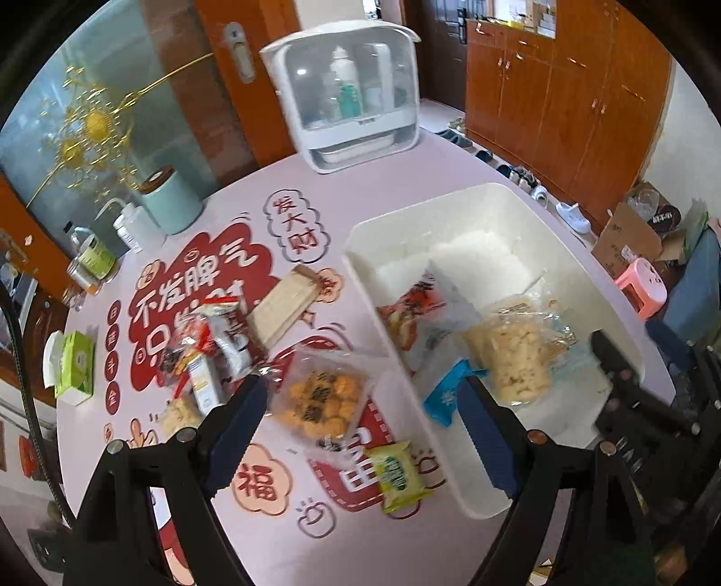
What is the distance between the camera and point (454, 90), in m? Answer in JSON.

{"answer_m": 2.075}

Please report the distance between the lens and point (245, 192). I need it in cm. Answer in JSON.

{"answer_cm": 53.8}

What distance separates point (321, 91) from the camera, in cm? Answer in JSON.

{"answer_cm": 38.2}

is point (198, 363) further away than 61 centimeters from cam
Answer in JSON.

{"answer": false}

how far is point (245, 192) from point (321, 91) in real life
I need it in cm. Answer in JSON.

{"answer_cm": 27.3}

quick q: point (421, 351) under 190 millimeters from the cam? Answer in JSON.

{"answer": false}

